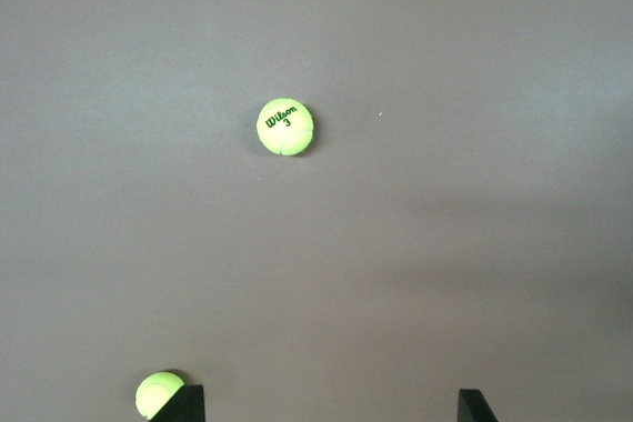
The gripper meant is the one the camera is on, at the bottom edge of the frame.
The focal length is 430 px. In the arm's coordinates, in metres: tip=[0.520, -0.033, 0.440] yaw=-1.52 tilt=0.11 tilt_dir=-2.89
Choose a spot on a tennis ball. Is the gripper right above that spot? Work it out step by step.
Tennis ball: pixel (284, 123)
Where the gripper would land: (344, 233)
Gap right in the image ≈ -0.066 m
Gap up in the image ≈ 0.143 m
Image right, in the arm's axes = (cos(yaw), sin(yaw)) = (cos(-1.52), sin(-1.52)) = (0.051, -0.999)
Image up, in the arm's axes = (-sin(yaw), cos(yaw)) = (0.999, 0.051)
Move = gap right · image right + gap up · image up = -0.066 · (0.051, -0.999) + 0.143 · (0.999, 0.051) = (0.139, 0.073) m
New position = tip + move = (0.520, -0.033) + (0.139, 0.073) = (0.659, 0.040) m
Length of the move = √(0.139² + 0.073²) = 0.157 m
Lined up (within 0.02 m)? 0.157 ≥ 0.02, so no
